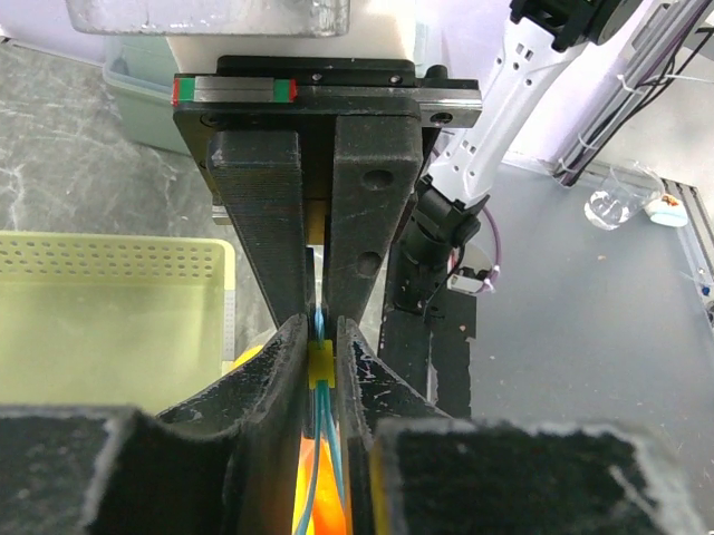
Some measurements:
From the camera's viewpoint, the closer of pixel x=351, y=270 and pixel x=281, y=465 is pixel x=281, y=465.
From the camera's viewpoint, the closer of pixel x=649, y=300 and pixel x=461, y=97 is pixel x=461, y=97.
From the camera's viewpoint, the closer of pixel x=551, y=176 and pixel x=158, y=93 is pixel x=158, y=93.
The distance between the lens and pixel x=237, y=166 is 11 centimetres.
Straight-line distance, pixel x=461, y=97 to pixel x=237, y=166: 6 centimetres.
The direct distance between pixel x=649, y=300 and pixel x=281, y=465 works out to 79 centimetres.
The segment joining pixel x=158, y=93 and pixel x=551, y=176 has a length of 65 centimetres.
